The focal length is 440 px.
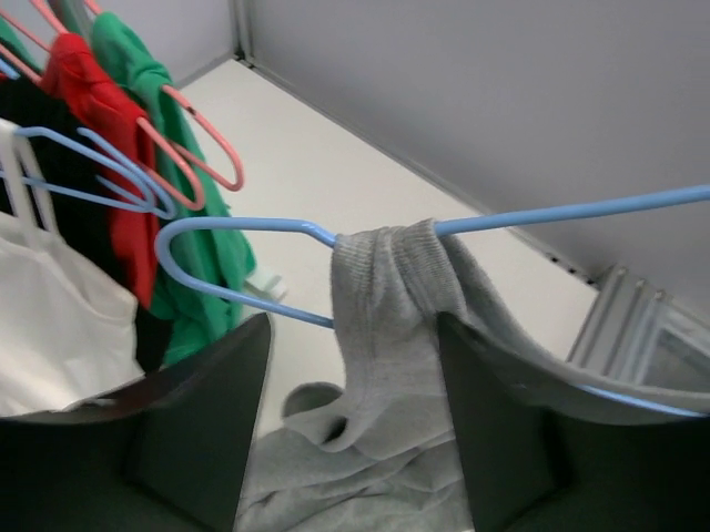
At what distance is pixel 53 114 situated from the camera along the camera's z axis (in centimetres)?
20.8

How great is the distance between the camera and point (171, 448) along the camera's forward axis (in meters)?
0.075

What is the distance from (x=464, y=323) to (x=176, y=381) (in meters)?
0.084

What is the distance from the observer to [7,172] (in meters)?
0.217

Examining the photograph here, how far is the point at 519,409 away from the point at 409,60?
637 millimetres

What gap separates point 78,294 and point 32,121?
14.1 centimetres

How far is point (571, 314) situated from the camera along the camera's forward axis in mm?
597

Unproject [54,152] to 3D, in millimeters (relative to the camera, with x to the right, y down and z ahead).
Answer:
(-155, -62, 221)

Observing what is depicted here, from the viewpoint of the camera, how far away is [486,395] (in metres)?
0.097

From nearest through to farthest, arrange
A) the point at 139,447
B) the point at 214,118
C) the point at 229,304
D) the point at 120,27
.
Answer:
the point at 139,447 < the point at 120,27 < the point at 229,304 < the point at 214,118

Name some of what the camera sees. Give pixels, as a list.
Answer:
- blue hanger (577, 210)

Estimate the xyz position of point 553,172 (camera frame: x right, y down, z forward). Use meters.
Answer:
(0.273, -0.141, 0.605)

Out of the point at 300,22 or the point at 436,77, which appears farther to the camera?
the point at 300,22

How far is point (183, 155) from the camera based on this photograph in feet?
0.843

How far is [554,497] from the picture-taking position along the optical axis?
0.065 metres

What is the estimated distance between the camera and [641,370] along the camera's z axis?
1.858 ft

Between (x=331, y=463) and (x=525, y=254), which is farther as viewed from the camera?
(x=525, y=254)

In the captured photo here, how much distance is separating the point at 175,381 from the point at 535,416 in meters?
0.068
